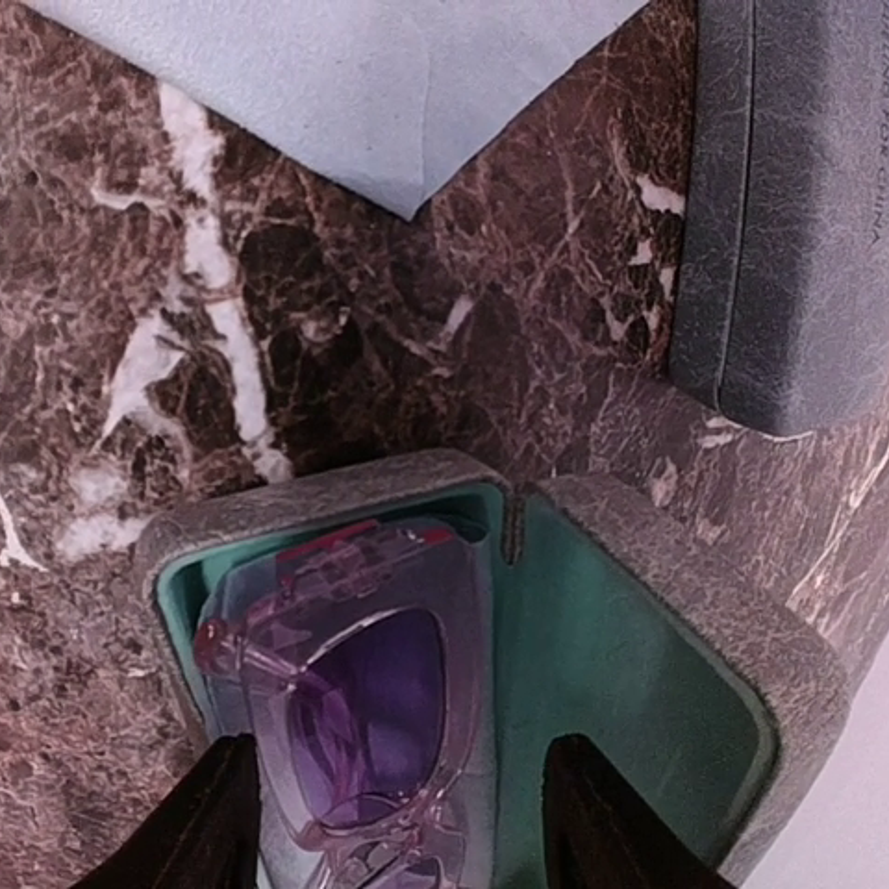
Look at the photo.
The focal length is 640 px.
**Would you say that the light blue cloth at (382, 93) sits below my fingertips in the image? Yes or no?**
No

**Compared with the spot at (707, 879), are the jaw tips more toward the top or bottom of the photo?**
Top

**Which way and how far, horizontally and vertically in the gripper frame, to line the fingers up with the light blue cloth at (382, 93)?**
0.003m left / 0.099m up

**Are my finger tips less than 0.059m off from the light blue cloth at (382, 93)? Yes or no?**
No

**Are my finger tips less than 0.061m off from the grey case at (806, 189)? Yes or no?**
No

